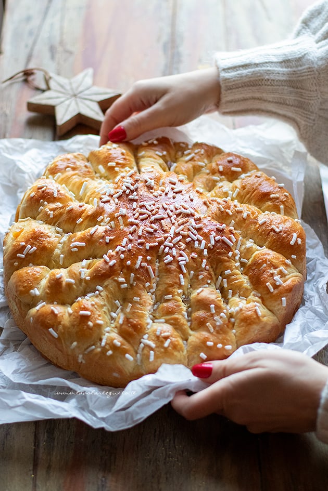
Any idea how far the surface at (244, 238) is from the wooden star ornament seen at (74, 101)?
0.271 m
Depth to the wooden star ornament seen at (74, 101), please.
0.821 m
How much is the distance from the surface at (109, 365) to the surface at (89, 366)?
0.017 m
